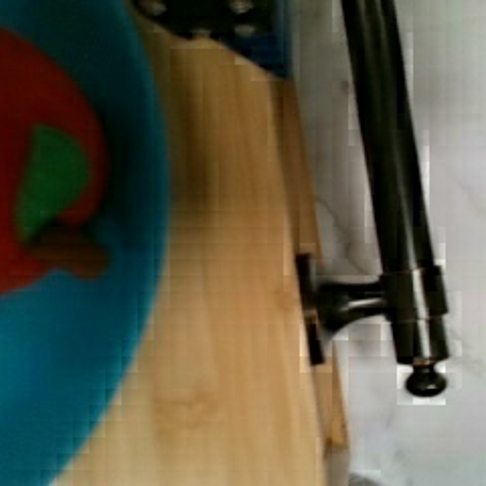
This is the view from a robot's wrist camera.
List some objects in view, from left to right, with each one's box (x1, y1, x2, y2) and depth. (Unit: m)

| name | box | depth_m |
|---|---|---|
| wooden cutting board | [59, 20, 348, 486] | 0.205 |
| black metal handle | [342, 0, 450, 395] | 0.240 |

